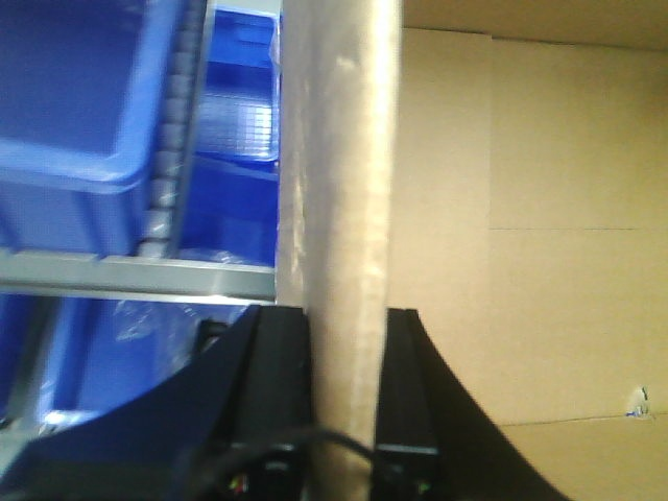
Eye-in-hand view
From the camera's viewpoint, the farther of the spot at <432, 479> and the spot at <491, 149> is the spot at <491, 149>.
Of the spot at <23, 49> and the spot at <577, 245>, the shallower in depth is the spot at <577, 245>.
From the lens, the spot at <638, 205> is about 36.0 cm away.
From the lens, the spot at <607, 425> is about 33.5 cm away.
